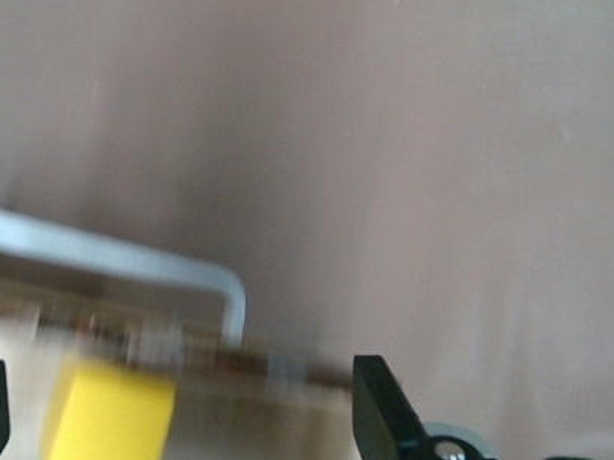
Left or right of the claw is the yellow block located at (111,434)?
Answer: Left, as far as I can tell.
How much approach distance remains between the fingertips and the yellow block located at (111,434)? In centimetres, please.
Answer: Looks like 11.3 centimetres.
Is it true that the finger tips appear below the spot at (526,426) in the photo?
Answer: No.
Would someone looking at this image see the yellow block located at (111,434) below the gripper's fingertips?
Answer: Yes.
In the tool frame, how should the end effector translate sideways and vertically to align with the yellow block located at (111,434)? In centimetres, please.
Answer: It's 4.3 centimetres to the left and 8.3 centimetres down in the gripper's frame.
